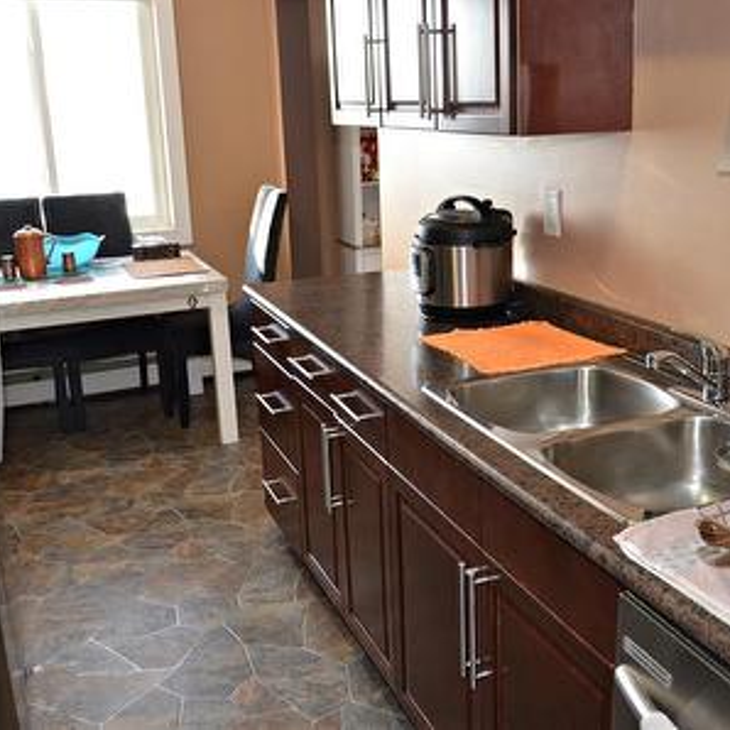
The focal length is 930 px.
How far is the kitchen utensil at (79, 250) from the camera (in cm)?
422.7
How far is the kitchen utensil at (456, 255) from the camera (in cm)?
247.5
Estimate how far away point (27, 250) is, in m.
3.992
